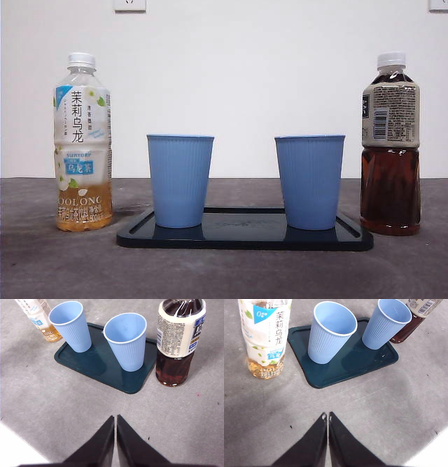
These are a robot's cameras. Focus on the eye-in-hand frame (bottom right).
[request] how far left-right is the pale oolong bottle at [265, 329] relative to the hand
[cm] Round it.
[reply] Should be 8 centimetres left.
[request] How far ahead of the fingertips, along the approach axis, is the pale oolong bottle at [265, 329] (cm)? Round it.
[reply] About 12 centimetres, forward only.
[request] Teleop check: in the wrist view, should I jog up or down to line up with the pale oolong bottle at [265, 329], and how far (cm)? Round it.
[reply] About 5 centimetres up.
